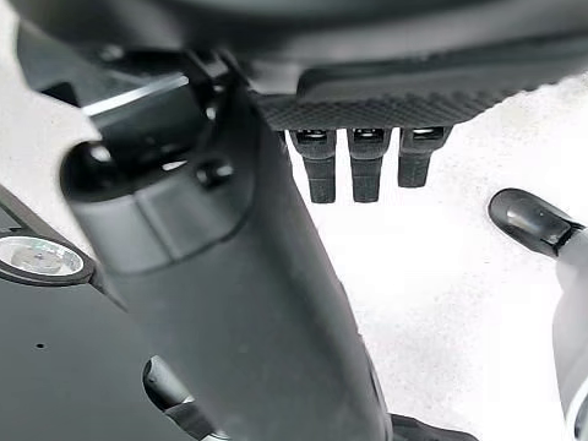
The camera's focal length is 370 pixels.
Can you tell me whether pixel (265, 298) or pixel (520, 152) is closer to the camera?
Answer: pixel (265, 298)
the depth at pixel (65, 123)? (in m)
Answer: 0.824 metres
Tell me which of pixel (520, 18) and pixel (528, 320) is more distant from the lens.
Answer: pixel (528, 320)
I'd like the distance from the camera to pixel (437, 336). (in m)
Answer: 0.545 metres
